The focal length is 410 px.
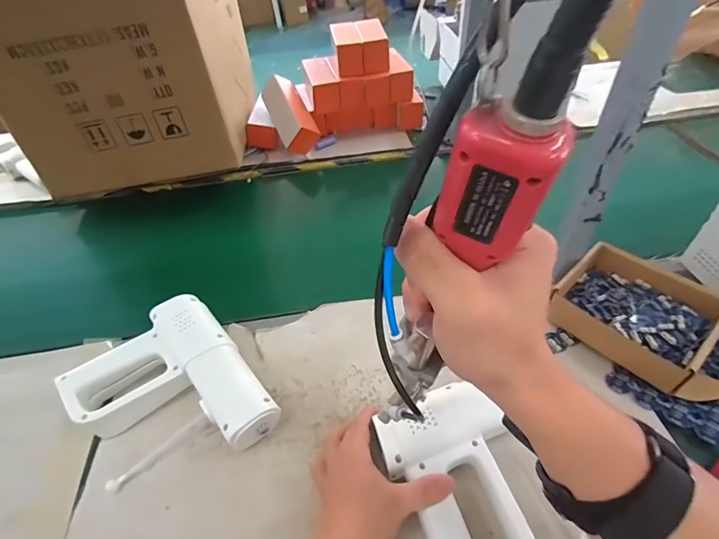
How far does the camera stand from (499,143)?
0.146 meters

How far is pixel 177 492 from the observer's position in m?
0.437

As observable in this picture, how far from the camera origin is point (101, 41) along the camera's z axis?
65.3cm

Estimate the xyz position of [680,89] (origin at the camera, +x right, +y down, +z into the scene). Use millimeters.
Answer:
(820, -459, 1060)

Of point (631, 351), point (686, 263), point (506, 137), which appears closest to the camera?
point (506, 137)

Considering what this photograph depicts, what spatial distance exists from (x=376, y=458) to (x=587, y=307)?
1.105ft

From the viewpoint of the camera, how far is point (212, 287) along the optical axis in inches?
39.79

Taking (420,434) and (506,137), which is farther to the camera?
(420,434)

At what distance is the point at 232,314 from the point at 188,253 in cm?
18.4

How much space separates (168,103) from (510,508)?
2.534ft

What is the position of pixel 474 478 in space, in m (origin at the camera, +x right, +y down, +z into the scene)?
(0.117, 0.214, 0.421)

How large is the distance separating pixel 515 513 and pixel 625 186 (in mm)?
857

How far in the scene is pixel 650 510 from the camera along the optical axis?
0.206m

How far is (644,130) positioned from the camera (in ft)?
2.986

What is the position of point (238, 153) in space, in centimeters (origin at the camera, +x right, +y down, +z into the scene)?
(-24.2, -23.1, 81.7)

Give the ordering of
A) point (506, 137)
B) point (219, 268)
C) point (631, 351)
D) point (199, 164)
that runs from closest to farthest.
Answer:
point (506, 137) < point (631, 351) < point (199, 164) < point (219, 268)

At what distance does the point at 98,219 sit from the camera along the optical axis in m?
0.893

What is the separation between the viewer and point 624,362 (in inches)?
19.45

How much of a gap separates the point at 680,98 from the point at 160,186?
4.059 ft

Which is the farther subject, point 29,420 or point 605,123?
point 29,420

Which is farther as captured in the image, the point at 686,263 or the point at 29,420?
the point at 686,263

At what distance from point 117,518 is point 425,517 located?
0.313m

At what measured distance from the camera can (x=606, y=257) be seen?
58.7 centimetres
